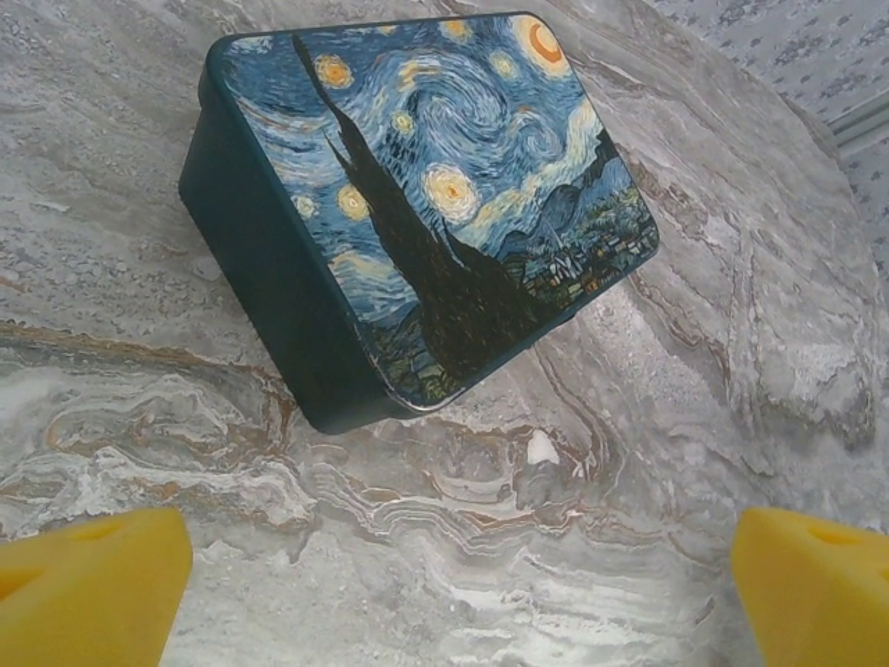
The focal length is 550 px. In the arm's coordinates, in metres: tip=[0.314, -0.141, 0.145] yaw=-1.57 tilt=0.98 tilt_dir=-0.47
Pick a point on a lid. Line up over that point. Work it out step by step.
Lid: pixel (439, 152)
Where the gripper would land: (255, 547)
Offset right in the image ≈ 0.027 m
Offset up in the image ≈ 0.132 m
Image right, in the arm's axes = (cos(yaw), sin(yaw)) = (cos(-1.57), sin(-1.57)) = (0.001, -1.000)
Image up, in the arm's axes = (-sin(yaw), cos(yaw)) = (1.000, 0.001)
Move = offset right * image right + offset up * image up = 0.027 * (0.001, -1.000) + 0.132 * (1.000, 0.001) = (0.132, -0.027) m
Goal = tip + move = (0.314, -0.141) + (0.132, -0.027) = (0.446, -0.168) m
Length of the move = sqrt(0.132^2 + (-0.027)^2) = 0.135 m
Lined up before the move (within 0.02 m)? 0.135 >= 0.02, so no
